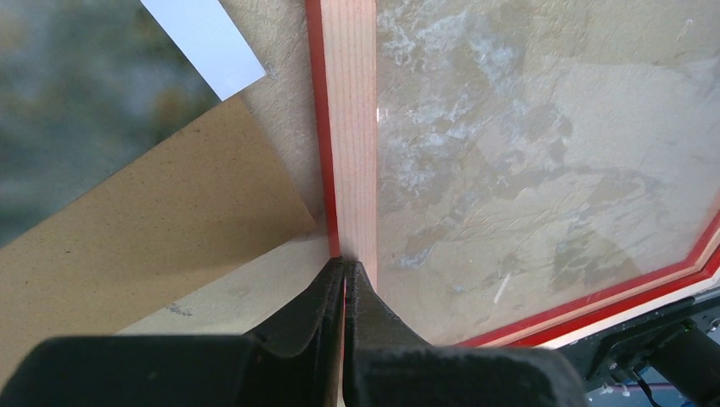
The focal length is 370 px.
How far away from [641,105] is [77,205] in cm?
25.2

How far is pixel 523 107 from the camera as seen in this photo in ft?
0.527

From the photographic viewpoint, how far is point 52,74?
9.5 centimetres

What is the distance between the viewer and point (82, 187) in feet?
0.368

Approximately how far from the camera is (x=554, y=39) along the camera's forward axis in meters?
0.147

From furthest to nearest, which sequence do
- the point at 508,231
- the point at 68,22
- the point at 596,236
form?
the point at 596,236 → the point at 508,231 → the point at 68,22

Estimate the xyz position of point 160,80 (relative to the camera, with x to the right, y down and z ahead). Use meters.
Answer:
(-0.059, -0.036, 0.104)

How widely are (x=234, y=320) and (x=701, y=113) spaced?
0.919 feet

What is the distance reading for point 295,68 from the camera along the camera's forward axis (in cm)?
11.8

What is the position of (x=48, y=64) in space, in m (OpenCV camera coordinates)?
(-0.082, -0.037, 0.093)

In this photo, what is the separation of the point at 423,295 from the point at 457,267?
25mm

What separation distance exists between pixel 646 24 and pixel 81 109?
0.219 metres

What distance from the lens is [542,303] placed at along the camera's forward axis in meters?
0.267

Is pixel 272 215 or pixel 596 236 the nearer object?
pixel 272 215

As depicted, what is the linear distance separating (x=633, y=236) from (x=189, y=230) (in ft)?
0.945

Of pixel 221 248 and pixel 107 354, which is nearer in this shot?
pixel 107 354

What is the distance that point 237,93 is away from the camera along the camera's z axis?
4.52 inches

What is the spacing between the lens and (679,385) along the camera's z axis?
0.369 m

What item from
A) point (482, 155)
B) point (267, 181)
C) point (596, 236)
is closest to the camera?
point (267, 181)

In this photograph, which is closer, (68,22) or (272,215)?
(68,22)

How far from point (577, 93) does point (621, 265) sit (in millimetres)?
179

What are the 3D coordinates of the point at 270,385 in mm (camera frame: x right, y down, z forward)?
(-11, 21, 42)

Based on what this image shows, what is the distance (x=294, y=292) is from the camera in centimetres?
17.4
